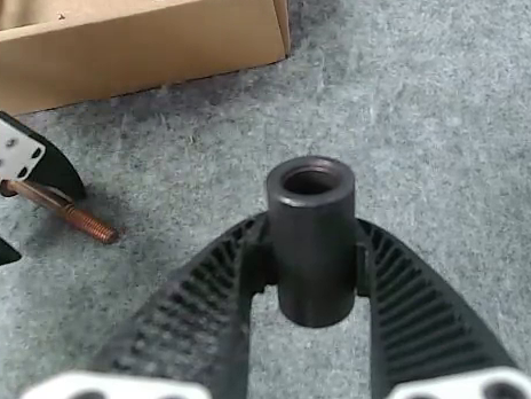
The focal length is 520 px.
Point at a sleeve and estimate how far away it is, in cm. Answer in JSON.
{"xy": [311, 206], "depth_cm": 10.8}
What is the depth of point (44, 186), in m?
0.25
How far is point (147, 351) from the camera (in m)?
0.09
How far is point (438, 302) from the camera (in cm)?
9.8
